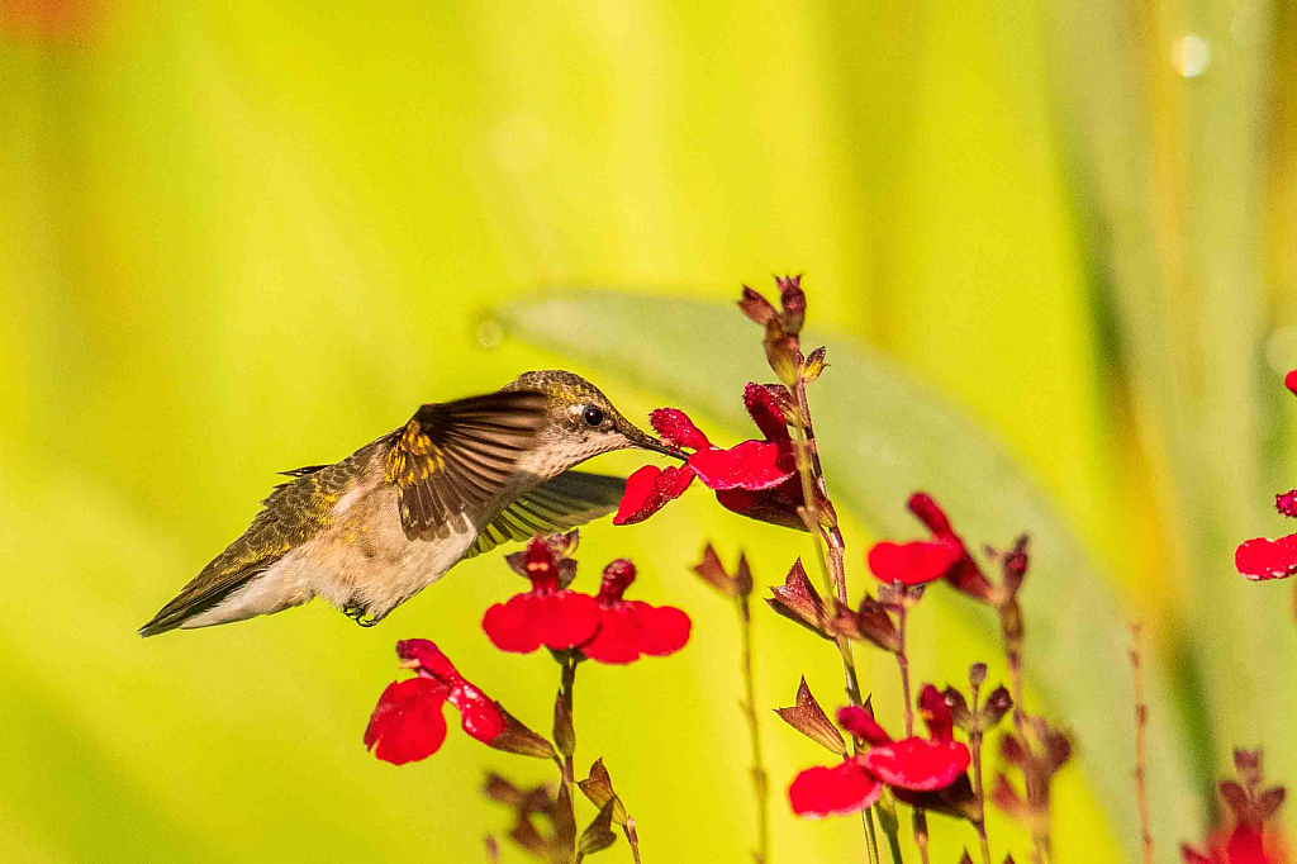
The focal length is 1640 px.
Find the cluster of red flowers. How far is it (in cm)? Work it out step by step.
Position in the image: (523, 635)
Opposite edges: (365, 741), (635, 575)
Size in pixels = sqrt((635 - 365)^2 + (741 - 575)^2) = 317 px
Real size: about 4.3 cm
Distance from the camera = focal length * real size / size in pixels = 1640 * 4.3 / 317 = 22.2 cm
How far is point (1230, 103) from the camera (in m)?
0.415
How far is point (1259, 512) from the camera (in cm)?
41.5
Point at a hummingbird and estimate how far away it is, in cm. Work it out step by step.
Position in the image: (417, 502)
Opposite edges: (141, 631), (623, 417)
Size in pixels = sqrt((623 - 141)^2 + (631 - 417)^2) = 527 px
Real size: about 8.4 cm
Distance from the camera = focal length * real size / size in pixels = 1640 * 8.4 / 527 = 26.1 cm
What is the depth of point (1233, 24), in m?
0.420
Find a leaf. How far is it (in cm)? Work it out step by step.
Position in the image: (878, 489)
Opposite edges: (556, 292), (1195, 786)
Size in pixels = sqrt((1195 - 556)^2 + (786 - 292)^2) = 808 px
Real size: about 16.5 cm
Distance from the camera = focal length * real size / size in pixels = 1640 * 16.5 / 808 = 33.5 cm
